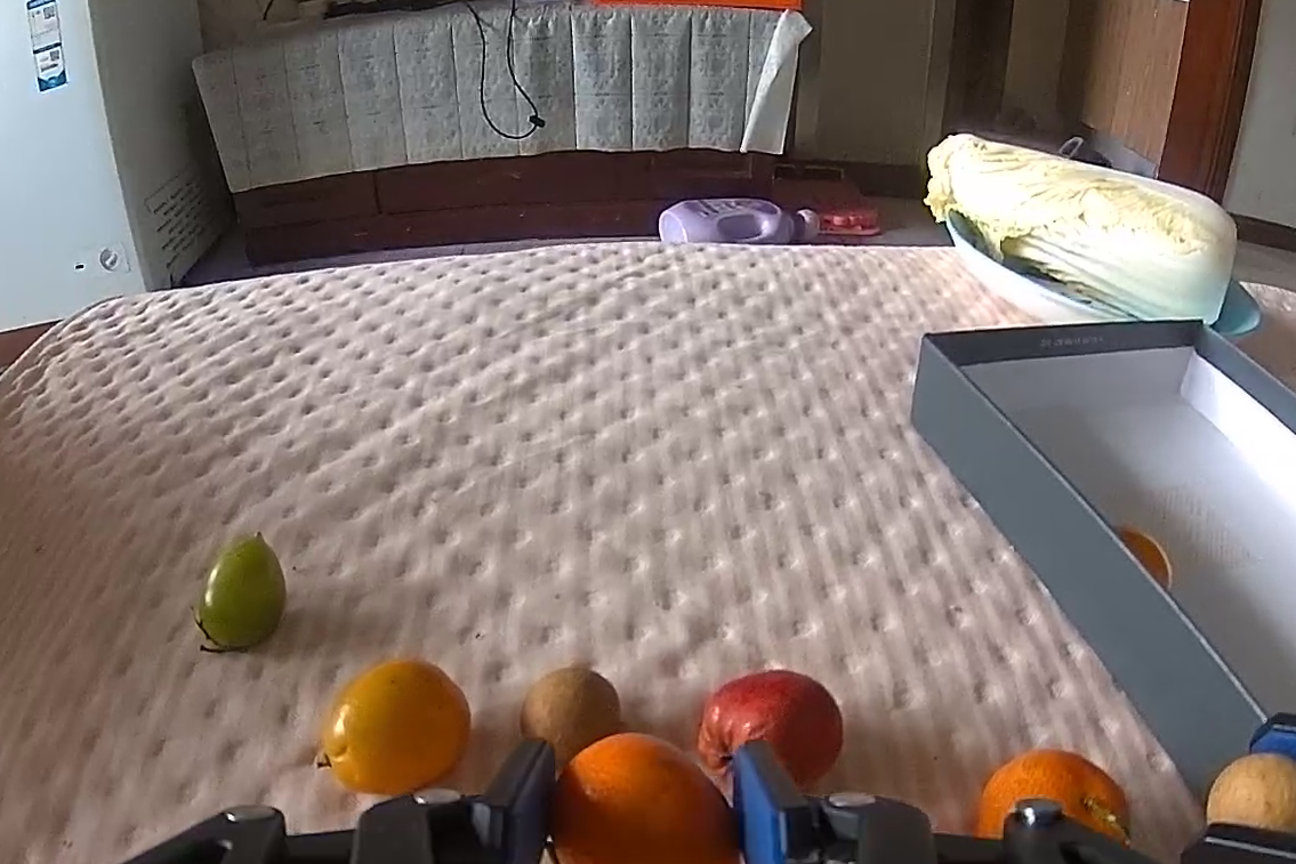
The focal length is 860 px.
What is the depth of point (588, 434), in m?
0.34
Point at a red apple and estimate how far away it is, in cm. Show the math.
Position in the image: (777, 708)
Endpoints: (701, 716), (842, 735)
Span in the image = √((842 - 701)² + (735 - 716)²) = 142 px
Actual span ≈ 3.5 cm
Distance from the camera = focal length · actual span / span in the image = 860 · 3.5 / 142 = 21.2 cm
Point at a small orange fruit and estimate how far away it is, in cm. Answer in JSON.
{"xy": [644, 836], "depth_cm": 13.8}
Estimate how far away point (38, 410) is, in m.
0.36
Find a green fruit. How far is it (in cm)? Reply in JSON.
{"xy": [244, 589], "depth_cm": 23.9}
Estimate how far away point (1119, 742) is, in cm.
22.0
